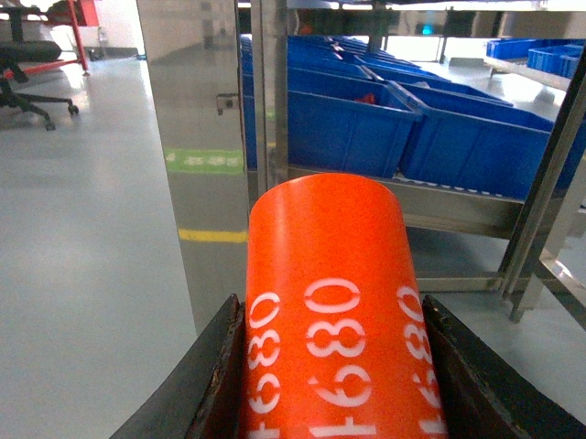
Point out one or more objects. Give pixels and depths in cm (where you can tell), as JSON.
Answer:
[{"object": "orange cylindrical capacitor", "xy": [330, 310], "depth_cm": 7.3}, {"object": "office chair", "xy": [27, 49]}]

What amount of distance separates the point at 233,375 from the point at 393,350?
3.2cm

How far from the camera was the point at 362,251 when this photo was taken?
8.0cm

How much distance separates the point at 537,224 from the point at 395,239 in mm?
860

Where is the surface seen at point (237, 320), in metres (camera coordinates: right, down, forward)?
(-0.013, 0.020, 0.079)

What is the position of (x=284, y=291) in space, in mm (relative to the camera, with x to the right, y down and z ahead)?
(-3, 14, 78)

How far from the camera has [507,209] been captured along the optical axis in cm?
88.2

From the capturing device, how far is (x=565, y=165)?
0.73m

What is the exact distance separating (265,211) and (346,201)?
21 millimetres

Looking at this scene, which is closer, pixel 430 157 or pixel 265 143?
pixel 265 143

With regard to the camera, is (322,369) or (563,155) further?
(563,155)

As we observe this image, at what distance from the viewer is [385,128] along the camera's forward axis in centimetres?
80.8

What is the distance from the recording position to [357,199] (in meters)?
0.09

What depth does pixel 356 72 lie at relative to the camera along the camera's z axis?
139.1 centimetres

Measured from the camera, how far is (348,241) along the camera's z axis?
8.1 cm

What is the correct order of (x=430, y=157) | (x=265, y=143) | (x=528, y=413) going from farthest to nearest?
(x=430, y=157)
(x=265, y=143)
(x=528, y=413)

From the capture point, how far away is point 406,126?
80.6cm
